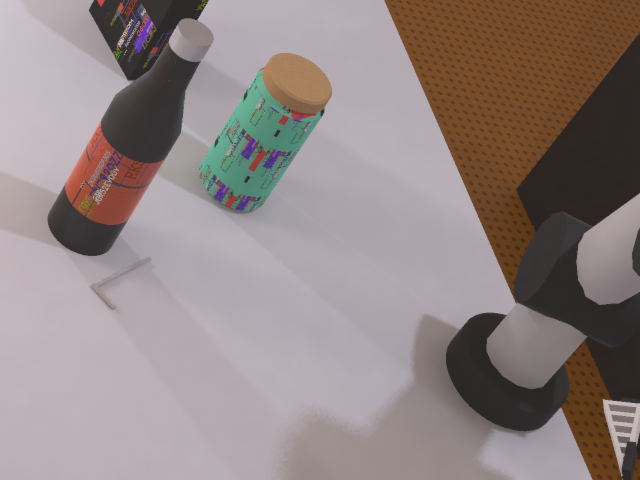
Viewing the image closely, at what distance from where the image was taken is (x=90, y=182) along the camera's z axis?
1.50 m

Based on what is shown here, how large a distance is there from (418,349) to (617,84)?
1.76 metres

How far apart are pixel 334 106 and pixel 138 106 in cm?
43.6

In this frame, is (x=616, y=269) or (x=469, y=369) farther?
(x=469, y=369)

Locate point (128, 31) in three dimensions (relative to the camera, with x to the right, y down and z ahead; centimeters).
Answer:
(-17.7, -19.2, 172.4)

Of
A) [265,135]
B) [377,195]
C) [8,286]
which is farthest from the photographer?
[377,195]

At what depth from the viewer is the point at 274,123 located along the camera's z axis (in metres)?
1.60

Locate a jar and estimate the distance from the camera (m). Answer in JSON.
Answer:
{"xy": [265, 132], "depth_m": 1.612}

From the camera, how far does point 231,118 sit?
1.64 m

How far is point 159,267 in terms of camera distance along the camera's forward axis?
158.2 centimetres

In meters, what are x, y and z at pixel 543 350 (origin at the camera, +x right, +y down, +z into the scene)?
(0.193, 0.096, 1.617)

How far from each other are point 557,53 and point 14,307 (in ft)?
8.69

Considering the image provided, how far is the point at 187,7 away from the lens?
1.69 meters

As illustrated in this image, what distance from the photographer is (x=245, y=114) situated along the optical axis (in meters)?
1.62

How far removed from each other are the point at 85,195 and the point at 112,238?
0.06 m

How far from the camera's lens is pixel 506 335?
1636 millimetres

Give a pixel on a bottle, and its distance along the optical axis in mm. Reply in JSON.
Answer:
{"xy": [128, 147], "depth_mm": 1468}

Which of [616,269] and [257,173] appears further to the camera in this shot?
[257,173]

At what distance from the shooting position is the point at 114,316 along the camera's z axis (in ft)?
4.98
